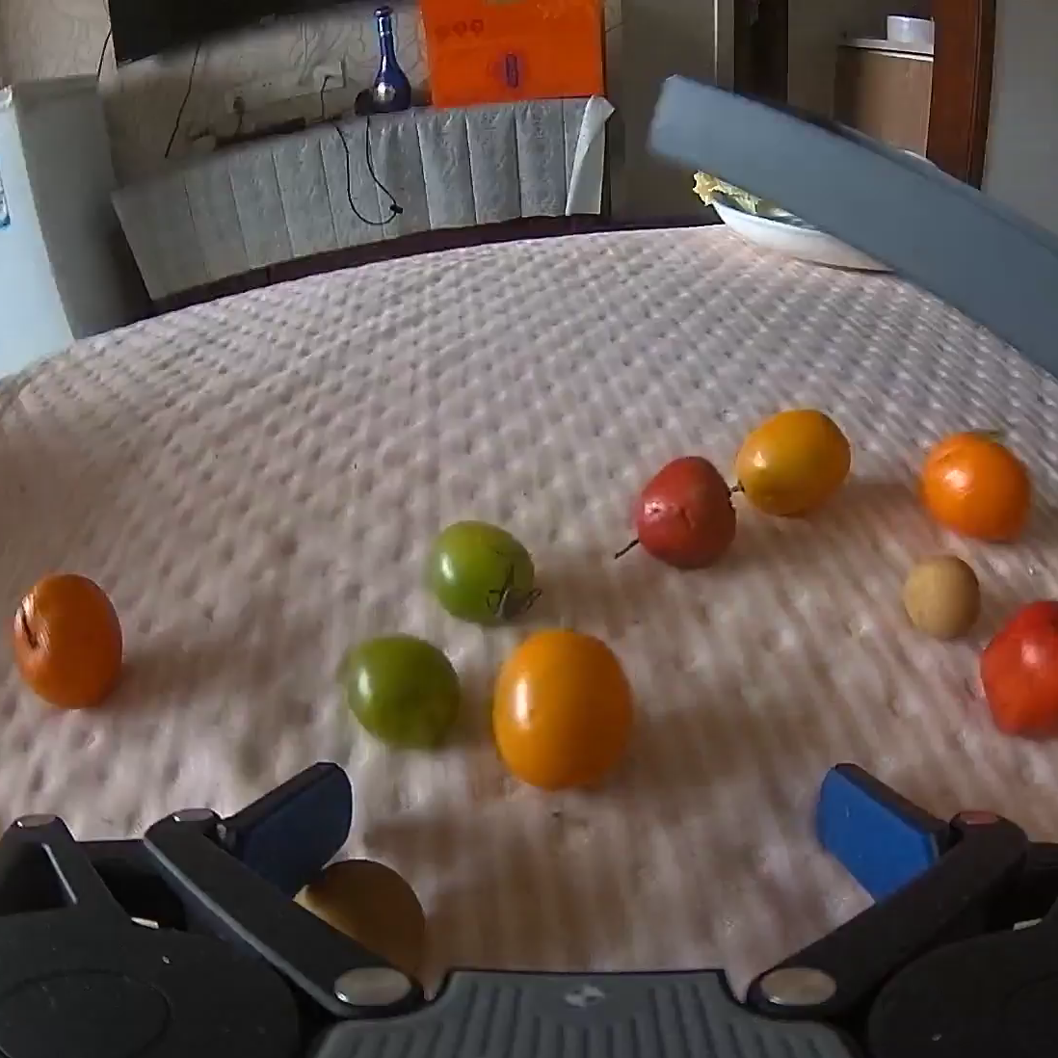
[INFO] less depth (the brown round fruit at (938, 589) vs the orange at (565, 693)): The orange
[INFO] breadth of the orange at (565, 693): 0.028 m
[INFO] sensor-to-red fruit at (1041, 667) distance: 0.139 m
